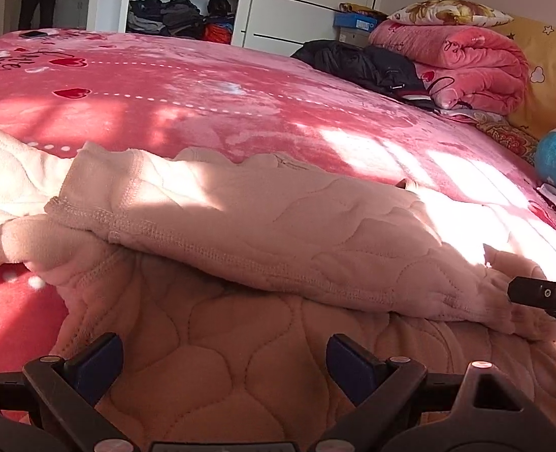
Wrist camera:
Estimate the camera's range to the pink bed blanket at [197, 94].
Answer: About 0.53 meters
Is the camera closer to the point at [373, 55] than to the point at [302, 21]? Answer yes or no.
Answer: Yes
Next, the distance between the point at [373, 55] and the pink bed blanket at [197, 94].
Answer: About 0.95 meters
Give the depth of the point at [284, 109] relative to the camera.
Answer: About 0.56 meters
Estimate the camera's range to the point at [320, 20].
Answer: About 2.30 meters
